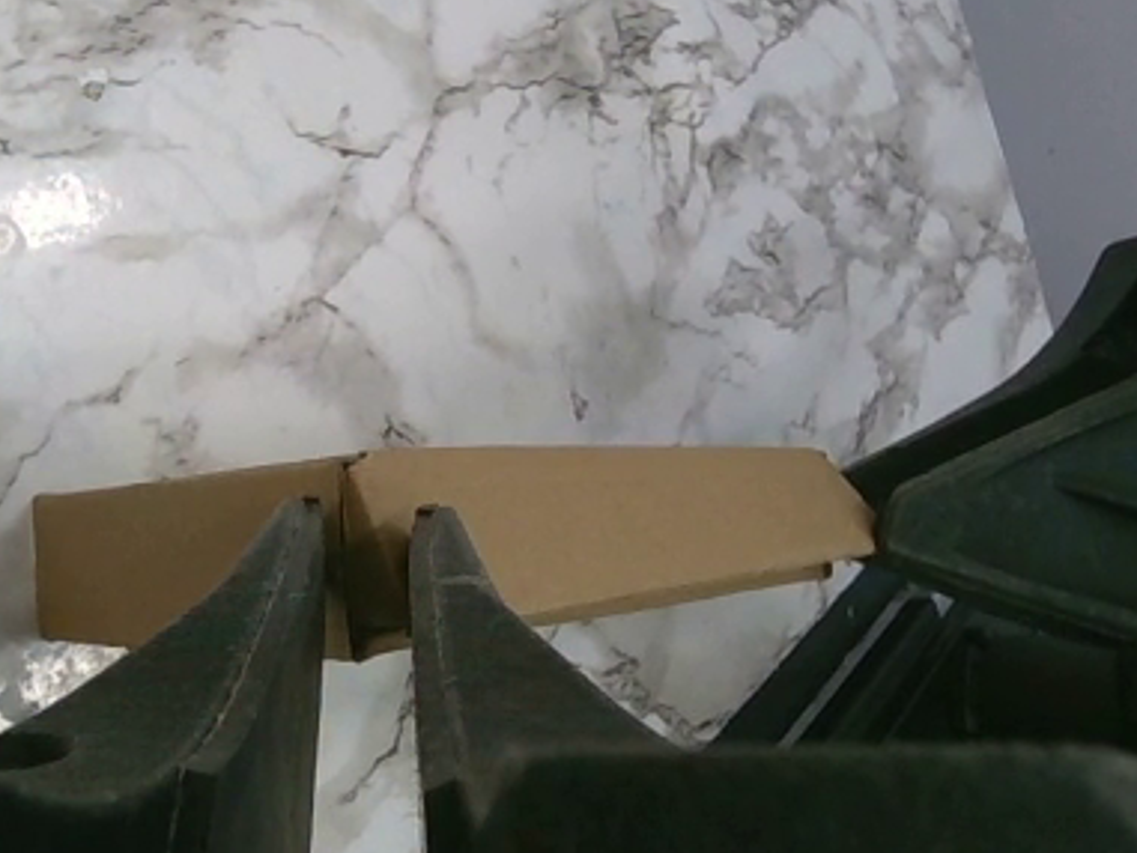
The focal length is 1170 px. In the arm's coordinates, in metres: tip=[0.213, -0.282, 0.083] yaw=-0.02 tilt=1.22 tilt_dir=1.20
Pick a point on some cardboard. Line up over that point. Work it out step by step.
Cardboard: at (583, 532)
Where the gripper would land: (366, 537)
Gap right in the picture ≈ 0.041 m
Gap up in the picture ≈ 0.003 m
Picture right, in the arm's axes = (cos(yaw), sin(yaw)) = (cos(-0.02), sin(-0.02)) = (1.000, -0.020)
Picture up, in the arm's axes = (-sin(yaw), cos(yaw)) = (0.020, 1.000)
Move = gap right × picture right + gap up × picture up = 0.041 × (1.000, -0.020) + 0.003 × (0.020, 1.000) = (0.041, 0.002) m
Goal = tip + move = (0.213, -0.282) + (0.041, 0.002) = (0.254, -0.280) m
Distance to move = √(0.041² + 0.002²) = 0.041 m
Lined up already (within 0.02 m)? 0.041 ≥ 0.02, so no
